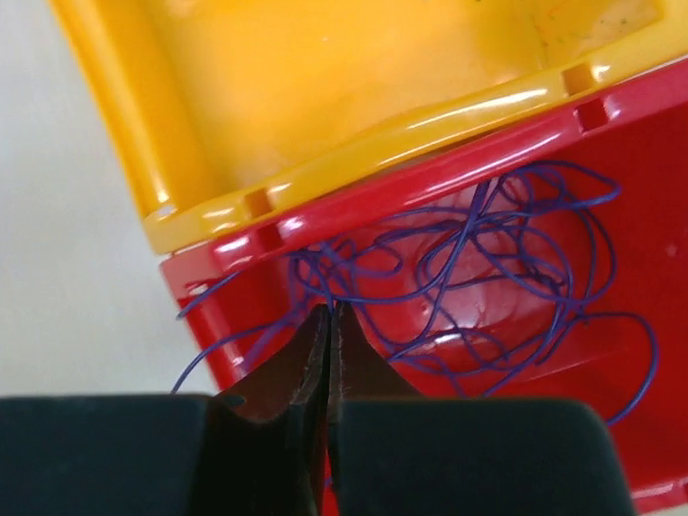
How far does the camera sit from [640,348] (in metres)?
0.179

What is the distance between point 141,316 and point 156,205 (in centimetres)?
7.8

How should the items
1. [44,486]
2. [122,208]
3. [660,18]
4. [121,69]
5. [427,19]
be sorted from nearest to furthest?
[44,486] < [660,18] < [121,69] < [427,19] < [122,208]

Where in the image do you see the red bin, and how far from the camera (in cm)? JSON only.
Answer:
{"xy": [685, 205], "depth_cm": 12.8}

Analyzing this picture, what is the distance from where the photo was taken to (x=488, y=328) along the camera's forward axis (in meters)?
0.199

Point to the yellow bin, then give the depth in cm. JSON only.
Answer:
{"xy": [359, 65], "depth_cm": 18.4}

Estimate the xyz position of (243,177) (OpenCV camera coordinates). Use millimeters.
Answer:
(-42, -34, 194)

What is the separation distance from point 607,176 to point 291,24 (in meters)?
0.134

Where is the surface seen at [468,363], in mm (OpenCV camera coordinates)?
(55, 46, 201)

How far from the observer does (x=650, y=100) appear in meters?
0.111

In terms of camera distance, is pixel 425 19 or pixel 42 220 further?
pixel 42 220

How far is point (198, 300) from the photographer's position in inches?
6.35

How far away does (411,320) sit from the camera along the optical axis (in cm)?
20.0

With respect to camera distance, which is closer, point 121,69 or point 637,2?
point 637,2

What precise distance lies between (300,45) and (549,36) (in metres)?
0.096

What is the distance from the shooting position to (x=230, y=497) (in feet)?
0.129

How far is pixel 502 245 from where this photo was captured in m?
0.193

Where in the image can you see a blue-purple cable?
(487, 241)

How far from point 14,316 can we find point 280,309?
12.8cm

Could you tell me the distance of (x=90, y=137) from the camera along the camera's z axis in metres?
0.199
